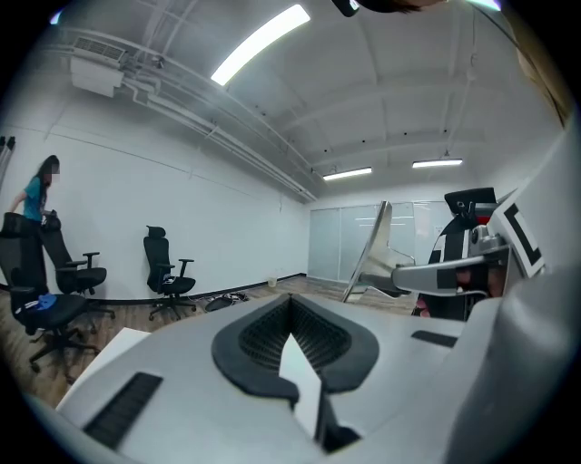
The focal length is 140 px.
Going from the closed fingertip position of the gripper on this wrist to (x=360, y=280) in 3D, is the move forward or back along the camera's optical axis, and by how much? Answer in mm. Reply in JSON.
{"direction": "forward", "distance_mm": 65}

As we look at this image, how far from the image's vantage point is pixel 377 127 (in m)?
2.320

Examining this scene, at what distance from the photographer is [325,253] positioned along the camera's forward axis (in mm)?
4295

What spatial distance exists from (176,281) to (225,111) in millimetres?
2667

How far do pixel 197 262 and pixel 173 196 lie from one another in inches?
44.19

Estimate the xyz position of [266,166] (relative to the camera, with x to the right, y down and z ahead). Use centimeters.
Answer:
(-47.7, -136.6, 276.2)

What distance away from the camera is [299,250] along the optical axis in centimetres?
450.9

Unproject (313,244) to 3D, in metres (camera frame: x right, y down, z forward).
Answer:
(0.841, 0.488, 4.571)

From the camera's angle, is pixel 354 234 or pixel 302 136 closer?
pixel 302 136

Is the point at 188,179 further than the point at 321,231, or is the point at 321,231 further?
the point at 321,231

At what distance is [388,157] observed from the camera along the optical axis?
3104 millimetres

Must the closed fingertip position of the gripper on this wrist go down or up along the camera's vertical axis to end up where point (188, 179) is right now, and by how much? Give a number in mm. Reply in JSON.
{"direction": "up", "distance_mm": 859}

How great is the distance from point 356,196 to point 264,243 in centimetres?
306.1

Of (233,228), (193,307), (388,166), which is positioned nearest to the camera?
(193,307)

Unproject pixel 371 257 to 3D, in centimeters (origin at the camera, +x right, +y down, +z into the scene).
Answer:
(11.3, 3.8, 16.8)

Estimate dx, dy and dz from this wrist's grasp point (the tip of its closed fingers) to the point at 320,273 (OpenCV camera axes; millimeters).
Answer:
(1044, 1373, 4198)

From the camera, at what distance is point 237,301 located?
1.906 meters

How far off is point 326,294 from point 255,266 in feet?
5.746

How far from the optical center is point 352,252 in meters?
3.794

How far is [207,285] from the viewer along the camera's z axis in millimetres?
2122

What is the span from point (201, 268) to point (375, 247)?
8.414 ft

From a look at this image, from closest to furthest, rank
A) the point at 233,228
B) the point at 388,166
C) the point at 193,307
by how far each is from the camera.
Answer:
the point at 193,307
the point at 233,228
the point at 388,166

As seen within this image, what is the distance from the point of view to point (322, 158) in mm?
3504

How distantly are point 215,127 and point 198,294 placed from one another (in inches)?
106.47

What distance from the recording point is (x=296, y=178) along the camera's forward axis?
396.7 cm

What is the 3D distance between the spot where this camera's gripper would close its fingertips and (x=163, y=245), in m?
2.256

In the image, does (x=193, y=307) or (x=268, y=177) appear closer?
(x=193, y=307)
